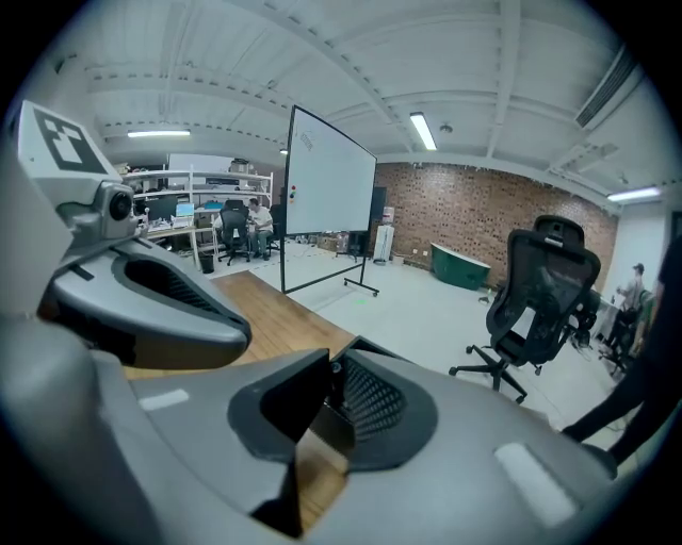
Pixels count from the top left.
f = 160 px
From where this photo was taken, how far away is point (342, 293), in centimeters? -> 218.5 centimeters
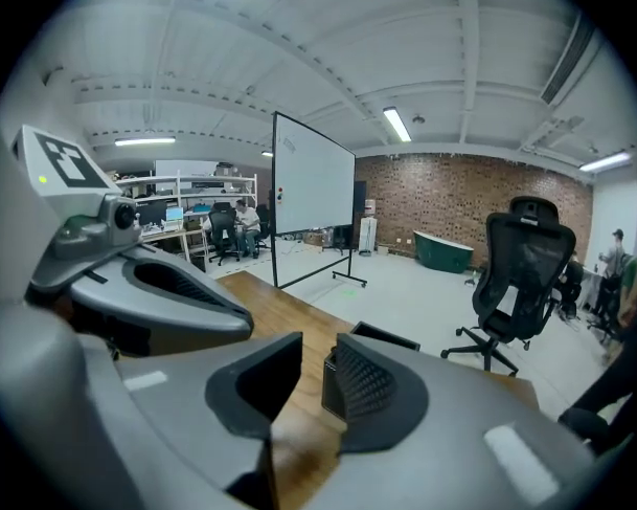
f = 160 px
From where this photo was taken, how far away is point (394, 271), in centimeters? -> 271.4 centimeters
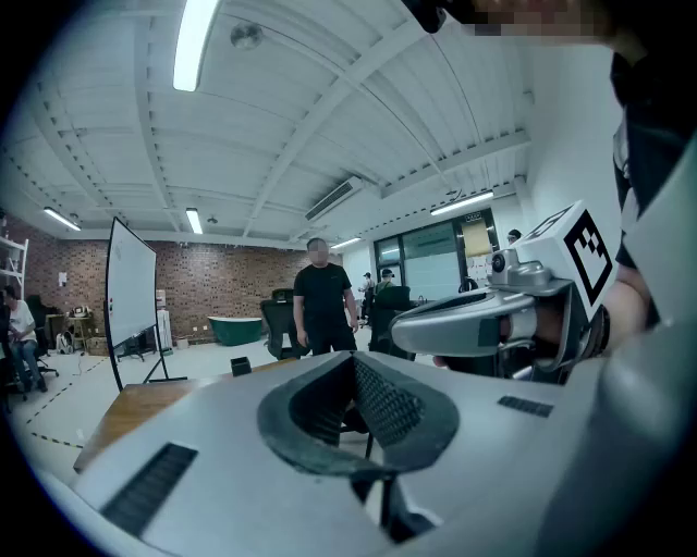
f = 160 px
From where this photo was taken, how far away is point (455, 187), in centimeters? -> 285.7 centimeters
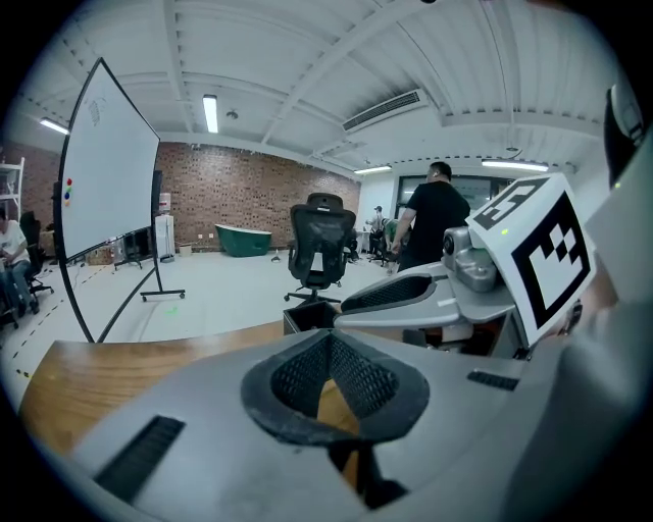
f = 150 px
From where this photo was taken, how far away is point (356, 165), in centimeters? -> 465.1 centimeters
